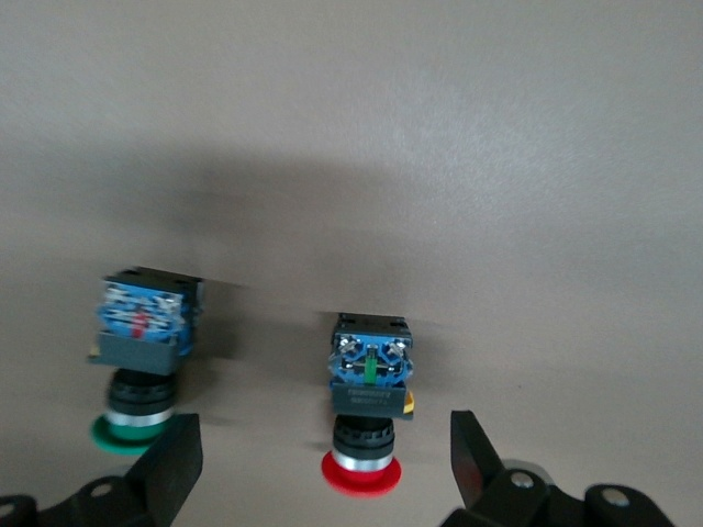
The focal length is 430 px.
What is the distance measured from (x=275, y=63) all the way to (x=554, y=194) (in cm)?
13.7

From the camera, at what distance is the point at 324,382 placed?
21.6 centimetres

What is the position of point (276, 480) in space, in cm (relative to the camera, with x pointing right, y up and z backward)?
(-4.2, -11.6, -22.7)

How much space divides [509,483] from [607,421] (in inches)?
5.88

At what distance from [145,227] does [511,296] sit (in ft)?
0.580

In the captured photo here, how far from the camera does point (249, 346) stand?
21.1cm

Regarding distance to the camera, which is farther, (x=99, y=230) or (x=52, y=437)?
(x=52, y=437)

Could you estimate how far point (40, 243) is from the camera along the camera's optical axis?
0.660ft

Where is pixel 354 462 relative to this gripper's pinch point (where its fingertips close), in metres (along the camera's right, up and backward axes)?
(0.011, -0.029, -0.027)

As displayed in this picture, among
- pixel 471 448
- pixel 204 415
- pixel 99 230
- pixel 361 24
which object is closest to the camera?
pixel 471 448

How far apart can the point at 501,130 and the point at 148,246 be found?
0.171 meters

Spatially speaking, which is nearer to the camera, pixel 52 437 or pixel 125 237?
pixel 125 237

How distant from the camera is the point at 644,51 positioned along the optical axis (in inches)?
7.06

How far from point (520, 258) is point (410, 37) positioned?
11.0cm

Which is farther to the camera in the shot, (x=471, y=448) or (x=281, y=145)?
(x=281, y=145)

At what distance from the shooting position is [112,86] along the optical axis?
0.609 feet

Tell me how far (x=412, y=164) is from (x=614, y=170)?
91mm

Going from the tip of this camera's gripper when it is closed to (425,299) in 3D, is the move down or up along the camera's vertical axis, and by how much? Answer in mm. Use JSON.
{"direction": "up", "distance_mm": 43}

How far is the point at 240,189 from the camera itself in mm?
195

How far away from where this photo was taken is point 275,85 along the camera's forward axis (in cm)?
18.5

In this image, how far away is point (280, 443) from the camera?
223 mm

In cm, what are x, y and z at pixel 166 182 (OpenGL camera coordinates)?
(-8.6, 3.8, -19.4)

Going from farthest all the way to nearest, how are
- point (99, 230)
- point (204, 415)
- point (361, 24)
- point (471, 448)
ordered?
point (204, 415) → point (99, 230) → point (361, 24) → point (471, 448)

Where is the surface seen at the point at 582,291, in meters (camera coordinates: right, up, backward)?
(0.110, -0.013, -0.202)

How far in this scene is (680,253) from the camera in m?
0.198

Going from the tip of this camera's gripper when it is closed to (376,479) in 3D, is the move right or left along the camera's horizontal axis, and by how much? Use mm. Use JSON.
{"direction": "right", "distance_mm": 21}

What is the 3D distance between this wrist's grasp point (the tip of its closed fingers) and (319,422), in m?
0.061
